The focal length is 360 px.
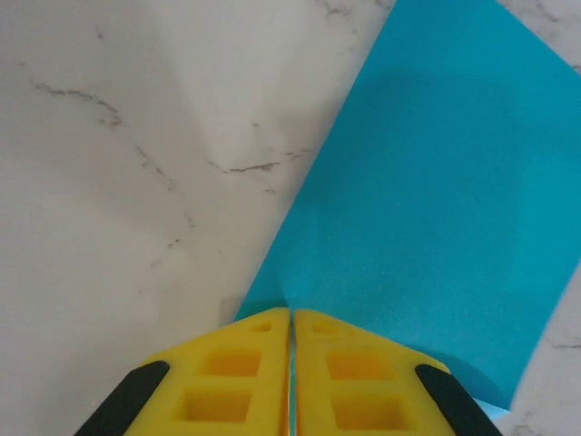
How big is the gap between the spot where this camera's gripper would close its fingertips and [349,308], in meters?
0.02

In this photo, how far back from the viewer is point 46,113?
0.260 feet

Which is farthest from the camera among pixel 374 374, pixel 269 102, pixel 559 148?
pixel 559 148

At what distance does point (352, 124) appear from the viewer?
0.310 ft

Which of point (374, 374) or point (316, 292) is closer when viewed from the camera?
point (374, 374)

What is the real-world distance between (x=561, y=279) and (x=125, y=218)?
0.14m

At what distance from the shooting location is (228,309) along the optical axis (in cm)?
9.4

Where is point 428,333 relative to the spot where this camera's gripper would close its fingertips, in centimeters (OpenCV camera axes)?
(4.1, 0.6, 1.2)

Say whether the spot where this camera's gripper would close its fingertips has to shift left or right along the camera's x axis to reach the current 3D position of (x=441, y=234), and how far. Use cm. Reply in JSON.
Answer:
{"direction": "right", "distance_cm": 4.4}

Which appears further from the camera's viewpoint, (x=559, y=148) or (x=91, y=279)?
(x=559, y=148)

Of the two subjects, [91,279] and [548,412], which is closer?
[91,279]

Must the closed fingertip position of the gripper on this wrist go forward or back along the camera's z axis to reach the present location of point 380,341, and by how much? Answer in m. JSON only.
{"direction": "back", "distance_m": 0.024}

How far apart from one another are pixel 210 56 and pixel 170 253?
0.05 metres

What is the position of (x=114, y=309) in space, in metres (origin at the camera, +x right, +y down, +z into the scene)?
(-0.043, 0.023, 0.087)

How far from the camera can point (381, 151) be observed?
97 mm

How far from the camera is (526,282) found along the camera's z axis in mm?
115

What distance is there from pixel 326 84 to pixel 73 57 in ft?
0.20

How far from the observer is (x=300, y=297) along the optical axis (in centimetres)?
9.5

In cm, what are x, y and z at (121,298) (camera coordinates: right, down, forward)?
(-4.2, 2.0, 8.7)

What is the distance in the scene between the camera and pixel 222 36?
86mm

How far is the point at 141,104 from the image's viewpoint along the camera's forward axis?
84 mm

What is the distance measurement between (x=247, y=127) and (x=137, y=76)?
2.8 centimetres

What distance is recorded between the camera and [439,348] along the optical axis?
110mm

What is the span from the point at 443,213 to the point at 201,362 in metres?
0.08

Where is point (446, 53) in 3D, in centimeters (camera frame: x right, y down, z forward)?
(4.4, -4.6, 9.9)

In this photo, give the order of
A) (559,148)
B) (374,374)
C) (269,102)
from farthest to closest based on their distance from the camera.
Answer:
(559,148) → (269,102) → (374,374)

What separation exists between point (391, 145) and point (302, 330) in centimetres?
5.5
